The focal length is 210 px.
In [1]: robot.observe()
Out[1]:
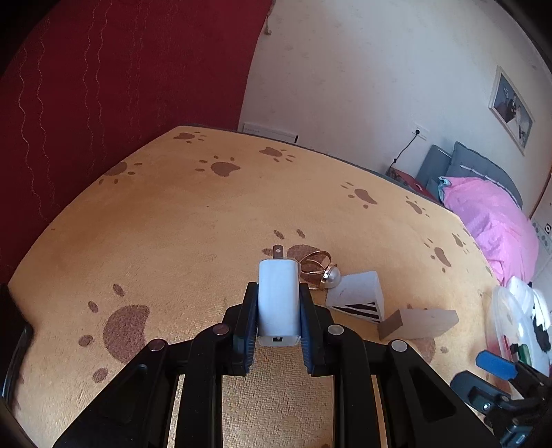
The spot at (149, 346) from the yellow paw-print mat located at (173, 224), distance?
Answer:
0.138 metres
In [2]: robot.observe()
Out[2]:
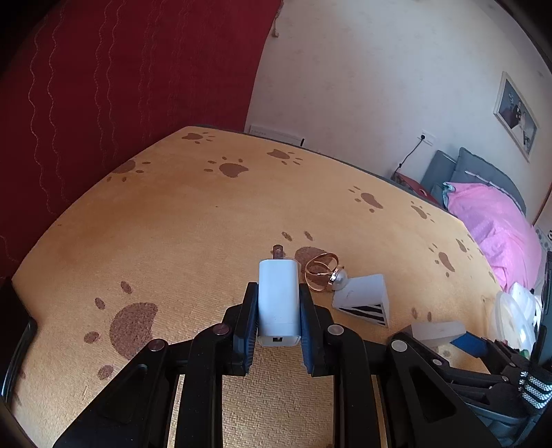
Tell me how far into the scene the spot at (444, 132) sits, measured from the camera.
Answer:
1.204 metres
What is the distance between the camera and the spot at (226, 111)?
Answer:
0.772 metres
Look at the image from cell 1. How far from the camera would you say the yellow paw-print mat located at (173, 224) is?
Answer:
0.180 metres
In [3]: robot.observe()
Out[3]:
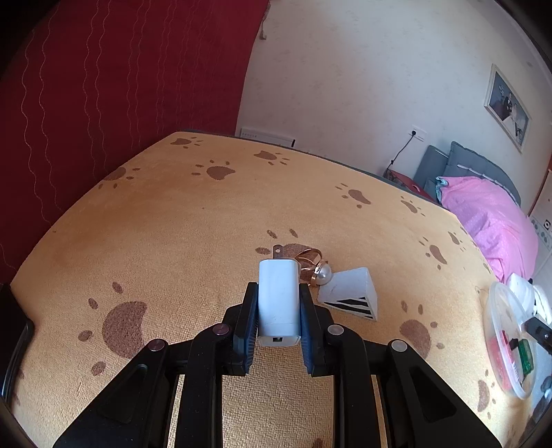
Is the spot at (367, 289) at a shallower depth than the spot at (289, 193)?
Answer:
yes
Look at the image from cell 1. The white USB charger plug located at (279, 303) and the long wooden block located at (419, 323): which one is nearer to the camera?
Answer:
the white USB charger plug
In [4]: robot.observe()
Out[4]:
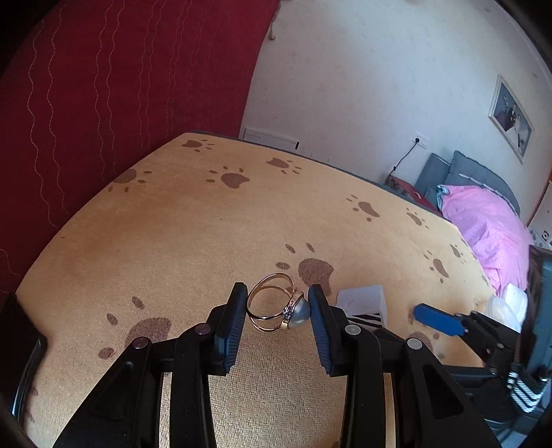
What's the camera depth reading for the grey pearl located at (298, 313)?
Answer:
0.111 metres
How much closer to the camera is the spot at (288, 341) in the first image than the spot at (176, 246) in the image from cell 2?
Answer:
0.066 metres
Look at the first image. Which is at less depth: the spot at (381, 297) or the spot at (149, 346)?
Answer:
the spot at (149, 346)
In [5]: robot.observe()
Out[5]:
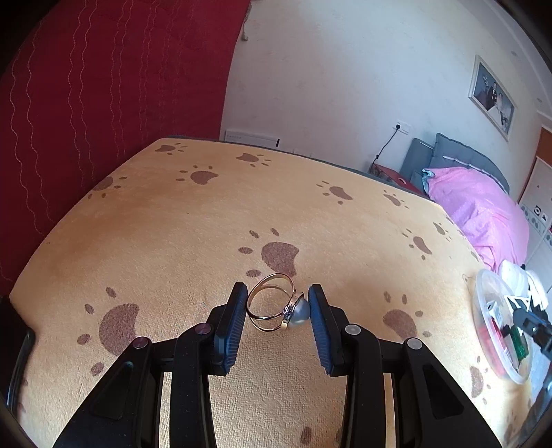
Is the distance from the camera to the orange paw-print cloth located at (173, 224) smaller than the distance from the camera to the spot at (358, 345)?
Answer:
no
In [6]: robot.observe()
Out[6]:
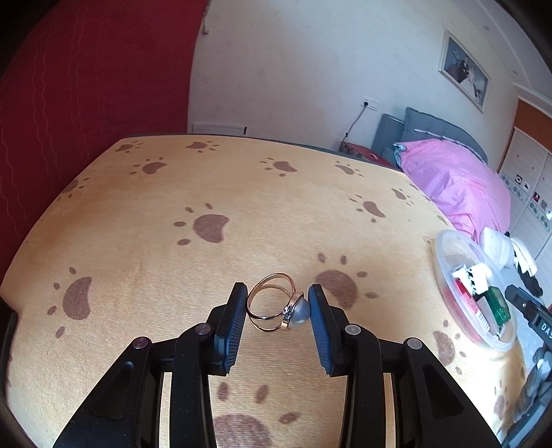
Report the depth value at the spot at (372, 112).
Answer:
1.445 metres
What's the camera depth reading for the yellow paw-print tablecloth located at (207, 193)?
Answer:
0.257 metres
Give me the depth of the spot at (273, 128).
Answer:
1.471 metres
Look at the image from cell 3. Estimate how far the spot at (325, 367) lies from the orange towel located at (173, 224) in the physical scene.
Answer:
0.180 metres
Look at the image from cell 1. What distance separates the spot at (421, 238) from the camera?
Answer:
0.279 metres
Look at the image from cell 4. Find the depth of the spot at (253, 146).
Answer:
0.405 metres
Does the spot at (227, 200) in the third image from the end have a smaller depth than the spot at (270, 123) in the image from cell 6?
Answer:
yes
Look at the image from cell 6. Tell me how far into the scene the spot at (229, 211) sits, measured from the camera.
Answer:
0.238 metres
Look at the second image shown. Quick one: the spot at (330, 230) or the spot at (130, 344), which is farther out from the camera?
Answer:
the spot at (330, 230)
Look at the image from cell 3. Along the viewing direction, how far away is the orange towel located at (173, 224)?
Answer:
0.188 metres
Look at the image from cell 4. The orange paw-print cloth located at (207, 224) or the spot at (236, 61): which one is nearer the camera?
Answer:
the orange paw-print cloth located at (207, 224)
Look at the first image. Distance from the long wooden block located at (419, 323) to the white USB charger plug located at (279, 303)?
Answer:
0.119 metres
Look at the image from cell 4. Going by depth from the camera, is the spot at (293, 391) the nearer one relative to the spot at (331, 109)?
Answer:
yes
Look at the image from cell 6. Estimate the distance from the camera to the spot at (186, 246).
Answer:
0.190 metres
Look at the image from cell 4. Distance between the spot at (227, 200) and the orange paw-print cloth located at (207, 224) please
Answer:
0.051 metres
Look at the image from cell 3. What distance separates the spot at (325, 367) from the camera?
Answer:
0.064 metres
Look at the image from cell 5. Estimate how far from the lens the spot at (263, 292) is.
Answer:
0.166 metres
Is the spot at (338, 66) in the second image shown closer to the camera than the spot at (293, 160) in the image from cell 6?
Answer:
no
